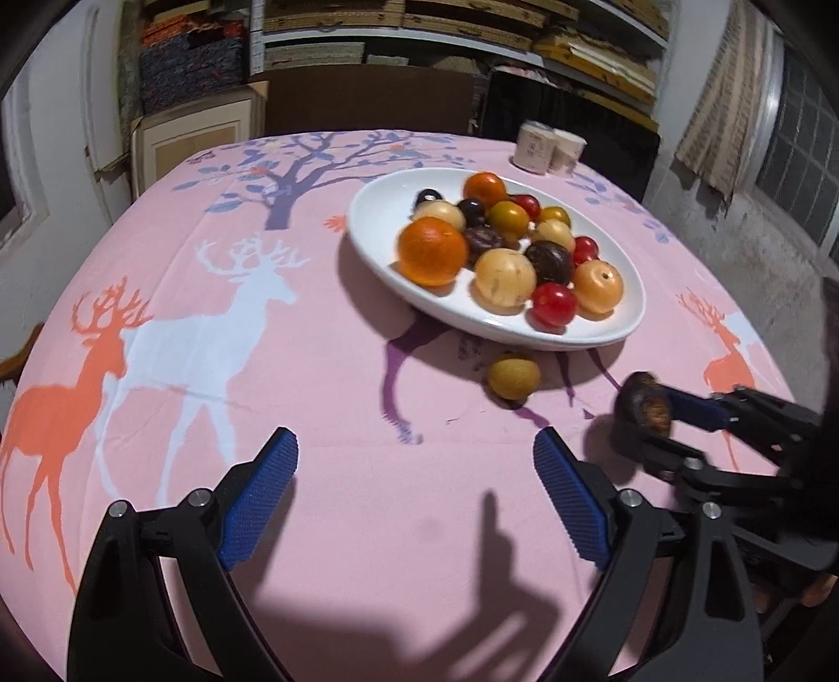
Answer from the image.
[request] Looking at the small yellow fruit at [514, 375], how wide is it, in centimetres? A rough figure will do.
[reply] around 3 cm
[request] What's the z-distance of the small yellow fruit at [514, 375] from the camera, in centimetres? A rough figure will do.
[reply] around 17 cm
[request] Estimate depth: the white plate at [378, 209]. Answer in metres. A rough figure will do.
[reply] around 0.26 m
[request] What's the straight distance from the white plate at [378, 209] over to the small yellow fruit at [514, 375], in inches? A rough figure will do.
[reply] around 7 in
